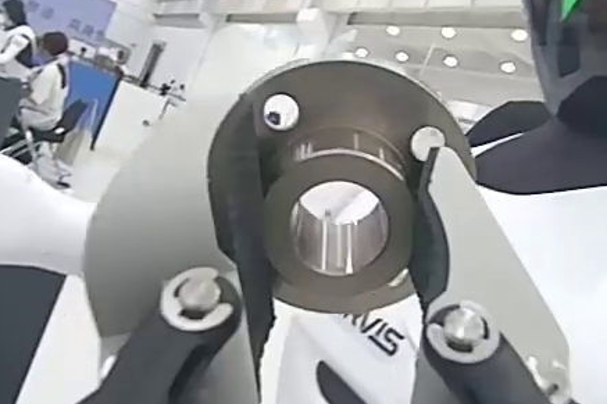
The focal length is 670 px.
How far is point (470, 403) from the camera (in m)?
0.084
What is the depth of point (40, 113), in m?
4.708
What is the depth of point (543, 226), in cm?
34.6
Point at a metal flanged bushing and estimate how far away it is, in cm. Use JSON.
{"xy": [343, 160], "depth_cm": 12.8}
